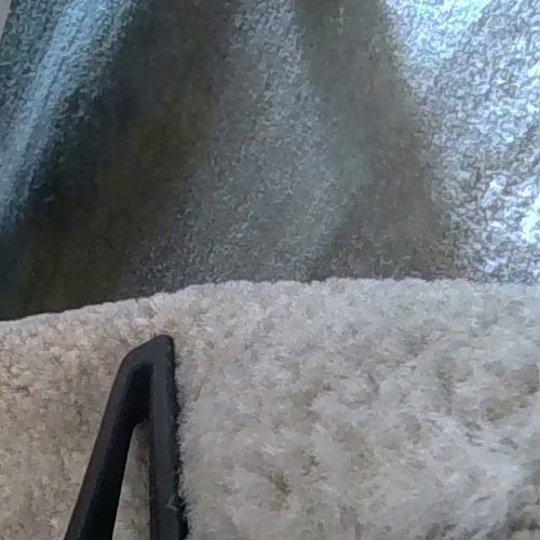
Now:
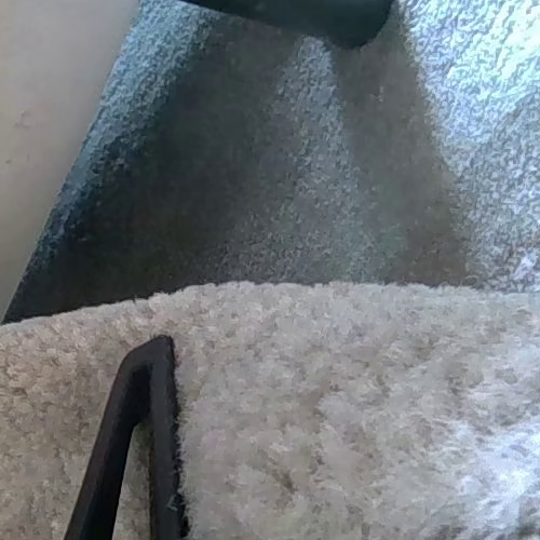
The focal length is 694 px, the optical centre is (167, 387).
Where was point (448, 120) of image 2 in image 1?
[411, 37]
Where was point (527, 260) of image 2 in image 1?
[496, 184]
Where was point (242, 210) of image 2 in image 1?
[203, 154]
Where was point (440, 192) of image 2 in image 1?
[403, 117]
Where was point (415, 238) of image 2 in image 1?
[378, 169]
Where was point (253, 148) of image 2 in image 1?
[210, 87]
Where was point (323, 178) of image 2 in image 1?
[283, 113]
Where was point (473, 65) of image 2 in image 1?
out of view
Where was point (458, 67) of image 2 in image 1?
out of view
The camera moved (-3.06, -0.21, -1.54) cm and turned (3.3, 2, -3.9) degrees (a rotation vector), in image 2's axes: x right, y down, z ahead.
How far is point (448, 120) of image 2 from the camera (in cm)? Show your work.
Match in image 1: (411, 37)
Lens distortion: small
Without the rotation = (411, 37) rotated by (-3.3, -2, 3.9) degrees = (399, 105)
Shift in x = 399 - 448 = -49 px
Pixels from centre = 399 - 167 = 232 px
Depth = (focal length × move right - pixels from centre × move ahead) / shift = (694 × (-3.06) - 232 × (-1.54)) / (-49) = (-2123.64 - (-357.28)) / (-49) = -1766.36 / (-49) = 36.0 cm
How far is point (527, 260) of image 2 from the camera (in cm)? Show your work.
Match in image 1: (496, 184)
Lens distortion: small
Without the rotation = (496, 184) rotated by (-3.3, -2, 3.9) degrees = (474, 251)
Shift in x = 474 - 527 = -53 px
Pixels from centre = 474 - 167 = 307 px
Depth = (focal length × move right - pixels from centre × move ahead) / shift = (694 × (-3.06) - 307 × (-1.54)) / (-53) = (-2123.64 - (-472.78)) / (-53) = -1650.86 / (-53) = 31.1 cm
